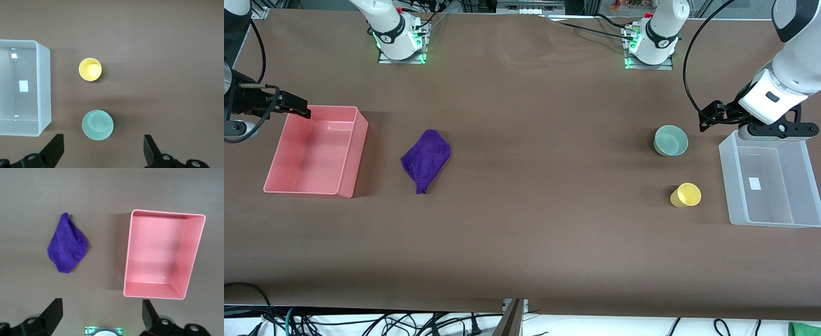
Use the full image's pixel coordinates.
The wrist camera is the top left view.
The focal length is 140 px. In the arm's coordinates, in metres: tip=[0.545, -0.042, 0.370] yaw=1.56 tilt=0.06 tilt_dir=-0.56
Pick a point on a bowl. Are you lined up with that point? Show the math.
Bowl: pixel (98, 125)
Where the gripper would land: (113, 87)
Offset right in the image ≈ -0.067 m
Offset up in the image ≈ -0.157 m
Image right, in the arm's axes = (cos(yaw), sin(yaw)) = (cos(1.56), sin(1.56)) = (0.011, 1.000)
Image up, in the arm's axes = (-sin(yaw), cos(yaw)) = (-1.000, 0.011)
Move = offset right × image right + offset up × image up = -0.067 × (0.011, 1.000) + (-0.157) × (-1.000, 0.011) = (0.156, -0.069) m
Goal = tip + move = (0.545, -0.042) + (0.156, -0.069) = (0.701, -0.111) m
Distance to move = √(0.156² + (-0.069)²) = 0.171 m
Lined up (within 0.02 m)? 0.171 ≥ 0.02, so no
